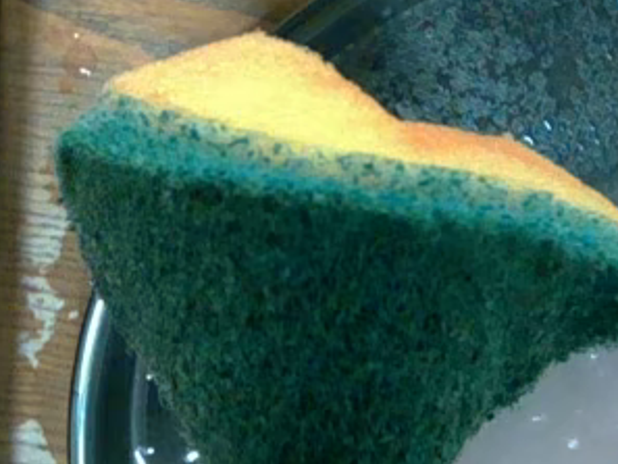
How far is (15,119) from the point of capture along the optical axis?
0.203 metres

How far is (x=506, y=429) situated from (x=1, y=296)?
17.4 centimetres

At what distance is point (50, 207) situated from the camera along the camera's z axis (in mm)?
210

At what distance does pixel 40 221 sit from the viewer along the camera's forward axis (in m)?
0.211

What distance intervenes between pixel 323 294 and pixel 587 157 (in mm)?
174

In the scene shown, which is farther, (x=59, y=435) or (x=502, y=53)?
(x=59, y=435)

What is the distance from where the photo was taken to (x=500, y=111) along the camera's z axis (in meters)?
0.200

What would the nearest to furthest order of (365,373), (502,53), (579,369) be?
(365,373), (502,53), (579,369)

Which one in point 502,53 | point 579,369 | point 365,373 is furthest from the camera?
point 579,369

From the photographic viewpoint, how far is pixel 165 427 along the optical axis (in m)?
0.224

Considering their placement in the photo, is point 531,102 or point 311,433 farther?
point 531,102

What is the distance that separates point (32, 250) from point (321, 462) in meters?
0.179

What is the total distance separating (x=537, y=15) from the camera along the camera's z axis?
7.49 inches

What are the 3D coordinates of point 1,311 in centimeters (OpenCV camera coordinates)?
(-10.0, 2.6, 21.8)

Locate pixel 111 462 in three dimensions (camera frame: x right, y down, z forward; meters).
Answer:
(-0.065, 0.076, 0.220)

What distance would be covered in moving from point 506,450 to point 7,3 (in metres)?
0.212

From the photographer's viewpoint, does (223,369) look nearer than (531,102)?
Yes

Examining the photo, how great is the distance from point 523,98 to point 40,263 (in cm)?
15.7

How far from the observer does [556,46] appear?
194mm

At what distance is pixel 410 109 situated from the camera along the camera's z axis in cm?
19.7

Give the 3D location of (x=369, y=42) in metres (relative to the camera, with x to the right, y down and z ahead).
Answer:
(0.017, -0.053, 0.190)

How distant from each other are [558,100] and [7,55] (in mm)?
162

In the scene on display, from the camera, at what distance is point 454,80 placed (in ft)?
0.645
